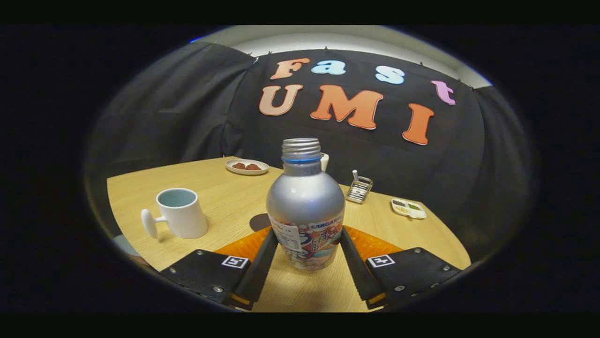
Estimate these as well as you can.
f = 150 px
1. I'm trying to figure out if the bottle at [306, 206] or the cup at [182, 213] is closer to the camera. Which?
bottle
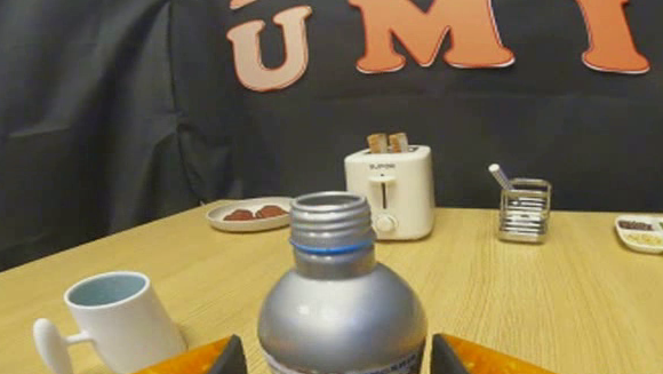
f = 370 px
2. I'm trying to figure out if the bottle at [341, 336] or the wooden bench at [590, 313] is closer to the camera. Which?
bottle
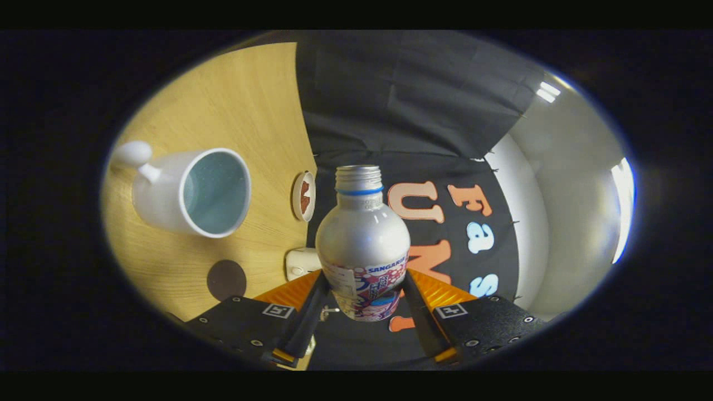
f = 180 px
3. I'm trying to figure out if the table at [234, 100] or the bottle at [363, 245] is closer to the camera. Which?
bottle
